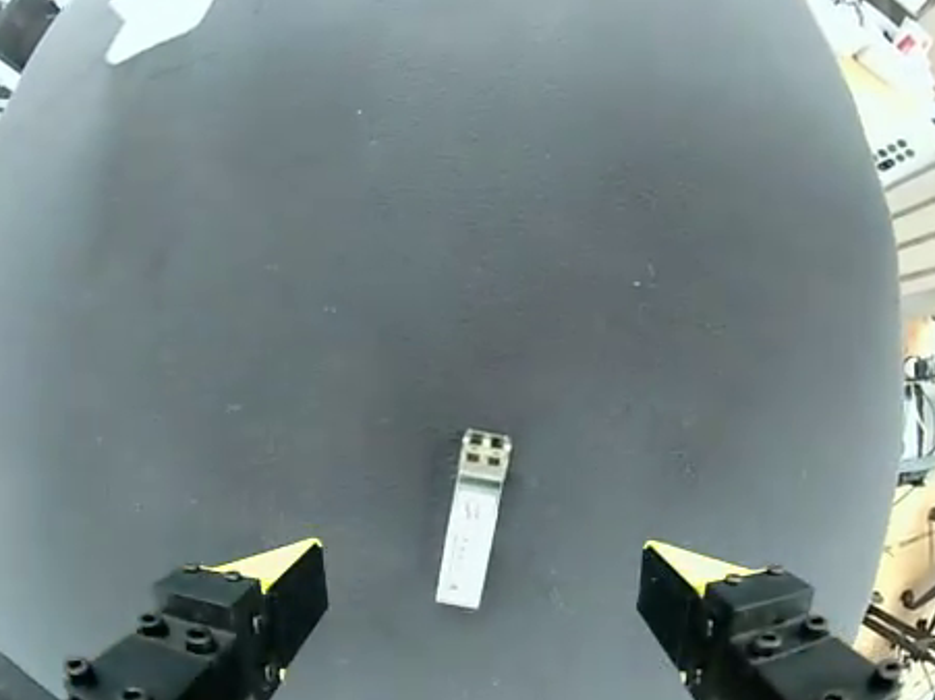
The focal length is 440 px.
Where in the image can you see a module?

<473, 518>

